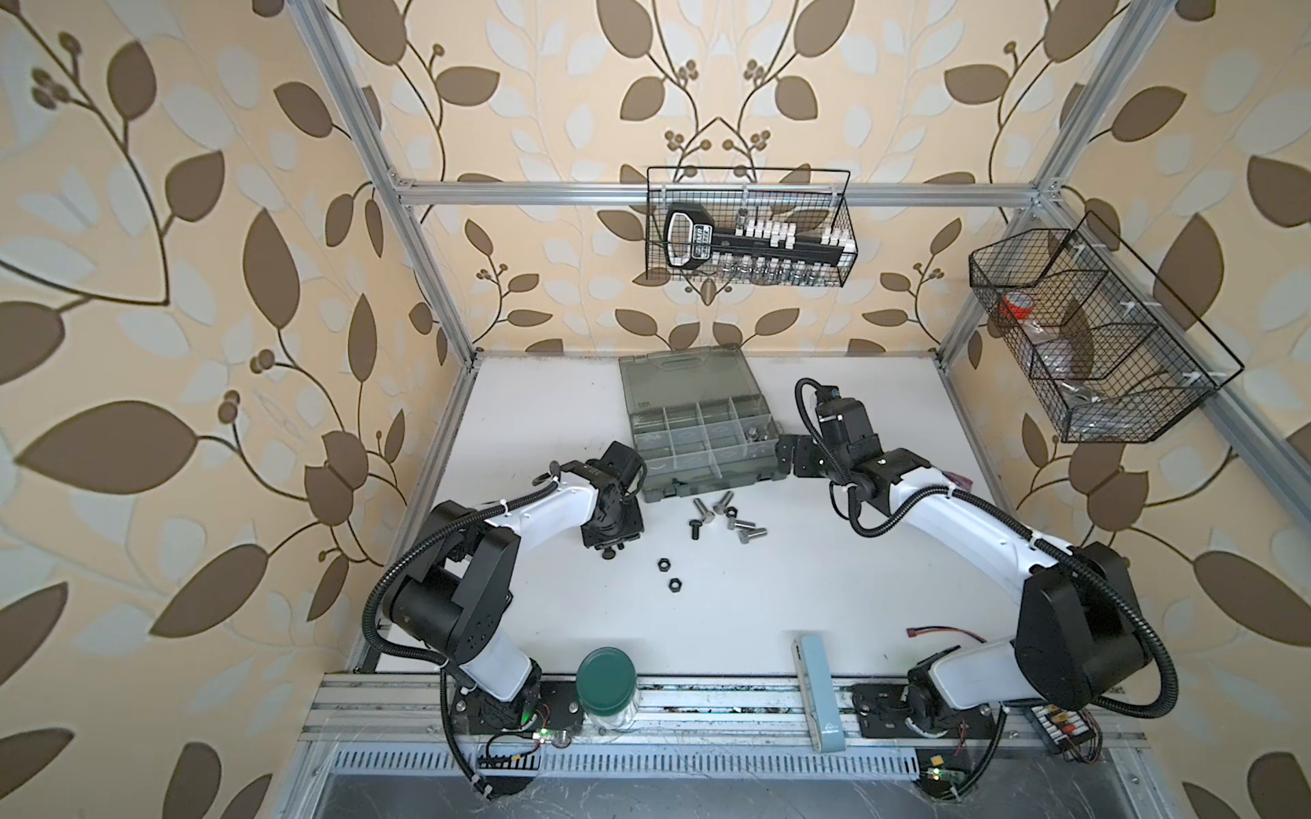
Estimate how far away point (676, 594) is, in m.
0.871
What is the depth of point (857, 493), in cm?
62.7
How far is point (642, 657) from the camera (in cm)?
82.5
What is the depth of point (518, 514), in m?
0.529
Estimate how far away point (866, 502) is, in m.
0.630
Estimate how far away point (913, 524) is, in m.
0.584
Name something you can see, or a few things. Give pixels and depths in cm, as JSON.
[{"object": "green lid glass jar", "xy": [605, 669], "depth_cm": 69.7}]
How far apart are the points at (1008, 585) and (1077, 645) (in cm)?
6.9
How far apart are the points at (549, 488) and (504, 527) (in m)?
0.097
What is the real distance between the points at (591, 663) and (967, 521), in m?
0.515
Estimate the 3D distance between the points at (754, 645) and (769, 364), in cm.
63.4
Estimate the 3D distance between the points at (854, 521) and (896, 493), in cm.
5.9
